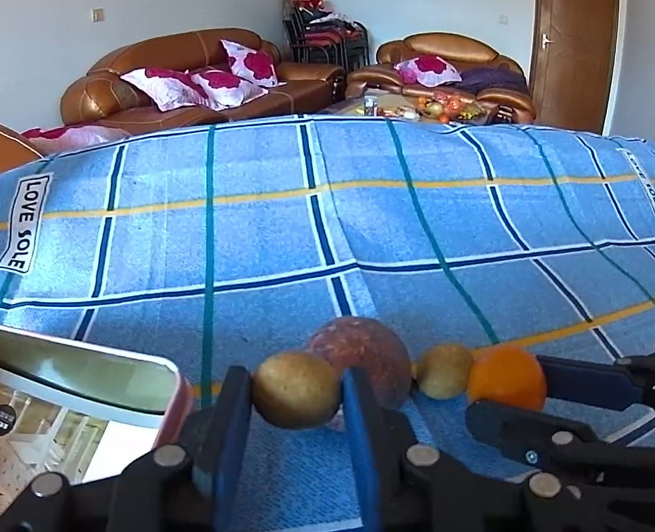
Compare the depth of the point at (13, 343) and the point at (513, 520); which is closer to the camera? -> the point at (513, 520)
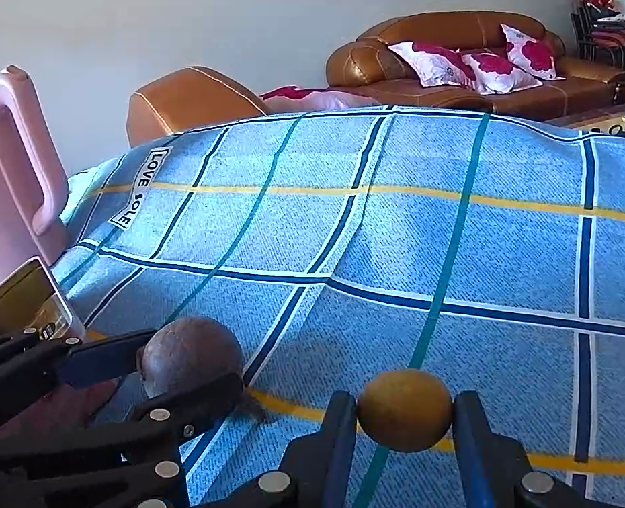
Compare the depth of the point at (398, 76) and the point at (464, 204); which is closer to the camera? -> the point at (464, 204)
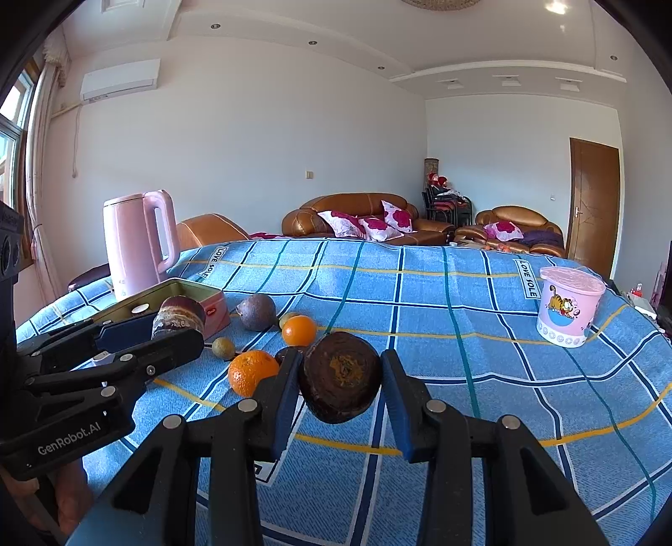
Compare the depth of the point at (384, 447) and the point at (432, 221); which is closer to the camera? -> the point at (384, 447)
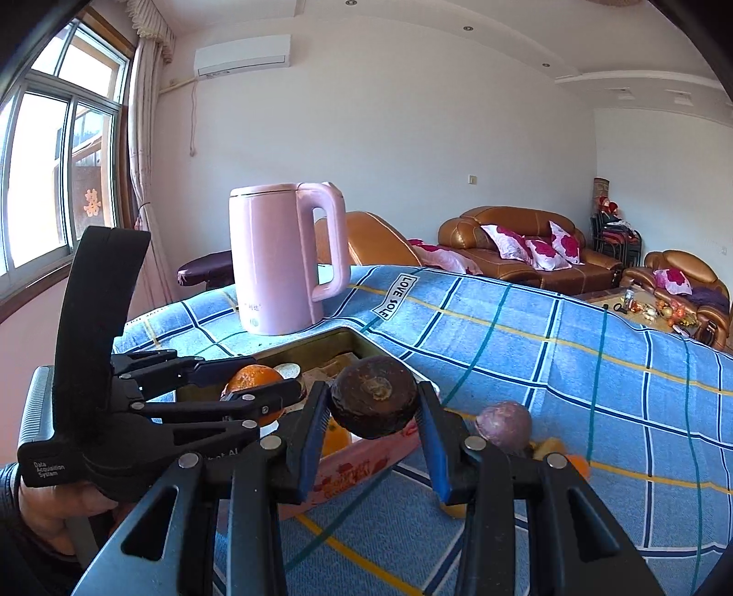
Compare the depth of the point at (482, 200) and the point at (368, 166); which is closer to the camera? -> the point at (368, 166)
